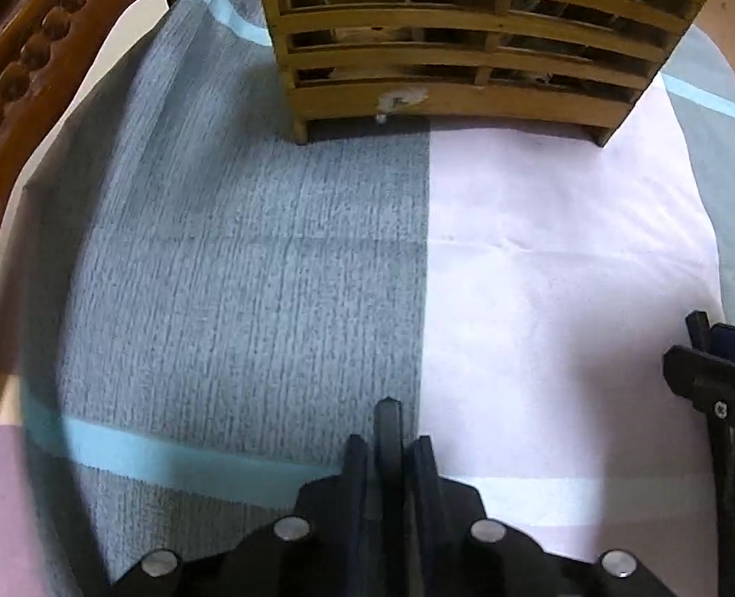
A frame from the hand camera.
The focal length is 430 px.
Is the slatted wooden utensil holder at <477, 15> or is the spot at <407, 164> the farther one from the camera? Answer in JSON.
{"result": "spot at <407, 164>"}
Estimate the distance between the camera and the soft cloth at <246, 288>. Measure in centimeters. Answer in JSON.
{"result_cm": 12.7}
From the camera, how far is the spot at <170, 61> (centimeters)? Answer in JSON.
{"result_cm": 16.1}
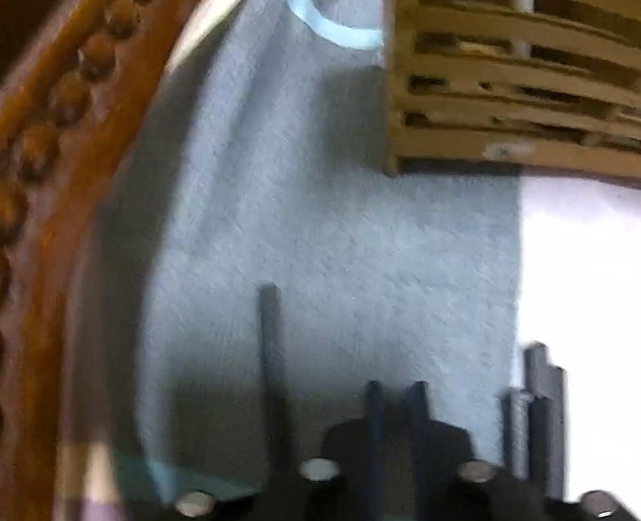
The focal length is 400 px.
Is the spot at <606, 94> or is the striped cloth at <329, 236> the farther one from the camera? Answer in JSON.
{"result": "striped cloth at <329, 236>"}
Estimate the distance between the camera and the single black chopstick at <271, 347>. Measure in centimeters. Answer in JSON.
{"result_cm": 13.9}
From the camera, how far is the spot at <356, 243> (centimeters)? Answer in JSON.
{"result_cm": 14.7}
